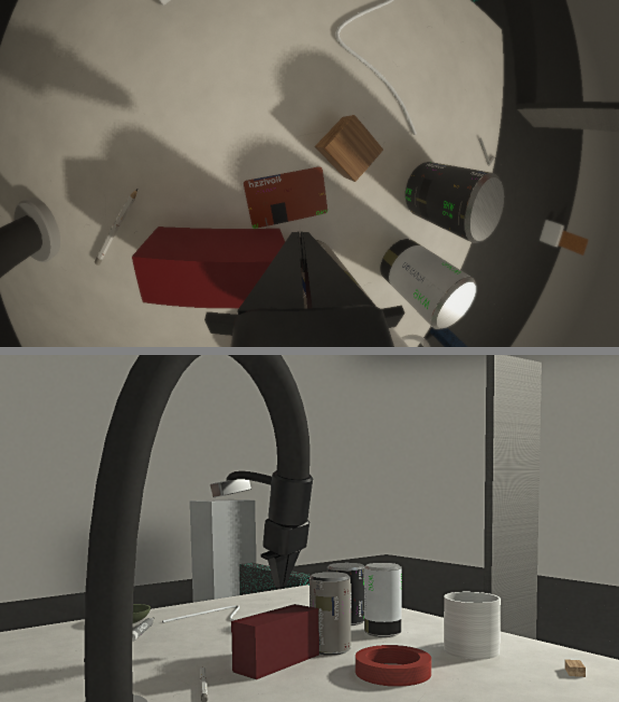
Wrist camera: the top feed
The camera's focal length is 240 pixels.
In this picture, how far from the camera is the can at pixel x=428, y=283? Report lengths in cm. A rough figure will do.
20 centimetres

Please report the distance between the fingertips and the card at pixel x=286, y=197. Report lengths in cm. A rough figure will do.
10 centimetres

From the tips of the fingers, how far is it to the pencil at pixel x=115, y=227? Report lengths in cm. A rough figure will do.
21 centimetres

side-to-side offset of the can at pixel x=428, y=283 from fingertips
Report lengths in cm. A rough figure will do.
right by 14 centimetres

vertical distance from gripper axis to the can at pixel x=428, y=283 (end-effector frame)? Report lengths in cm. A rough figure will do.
down by 8 centimetres

